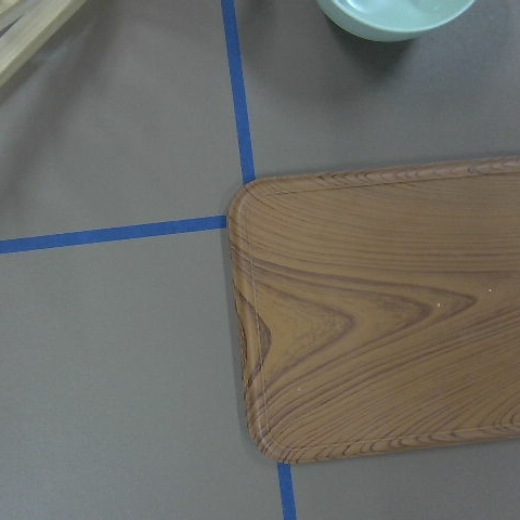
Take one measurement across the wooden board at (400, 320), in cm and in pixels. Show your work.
Physical span ≈ 21.3 cm
Edges: (387, 169), (412, 447)
Apparent span = √((412 - 387)² + (447 - 169)²) = 279 px
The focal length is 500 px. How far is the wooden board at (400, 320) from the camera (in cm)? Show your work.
Distance = focal length · physical span / apparent span = 500 · 21.3 / 279 = 38.2 cm
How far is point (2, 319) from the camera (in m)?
0.386
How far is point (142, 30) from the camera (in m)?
0.395
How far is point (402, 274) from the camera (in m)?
0.383
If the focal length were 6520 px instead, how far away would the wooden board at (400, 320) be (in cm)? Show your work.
Distance = focal length · physical span / apparent span = 6520 · 21.3 / 279 = 497.8 cm
